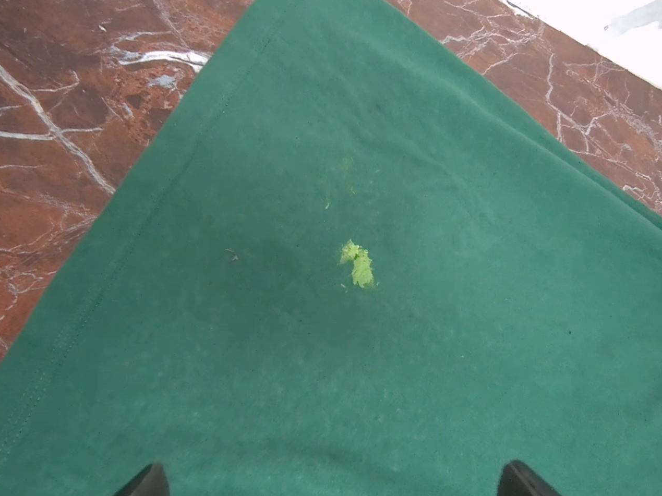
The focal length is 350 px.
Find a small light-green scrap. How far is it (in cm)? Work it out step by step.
Position in the image: (358, 265)
Edges: (344, 244), (373, 286)
Apparent span = √((373 − 344)² + (286 − 244)²) = 51 px
Real span ≈ 3.1 cm
Distance = focal length × real span ÷ apparent span = 350 × 3.1 ÷ 51 = 21.3 cm
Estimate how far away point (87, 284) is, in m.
0.181
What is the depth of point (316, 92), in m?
0.245
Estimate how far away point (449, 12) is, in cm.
29.8
